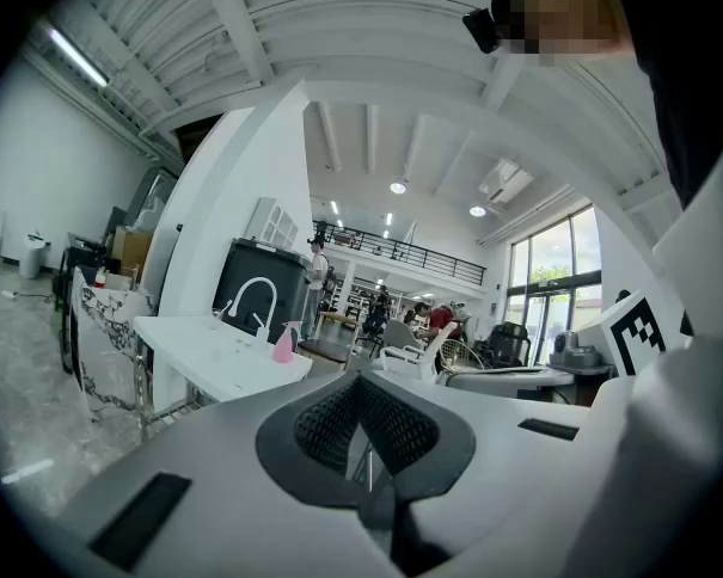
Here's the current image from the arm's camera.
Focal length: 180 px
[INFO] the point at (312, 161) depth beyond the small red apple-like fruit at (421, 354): No small red apple-like fruit in view.
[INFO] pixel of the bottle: (285, 340)
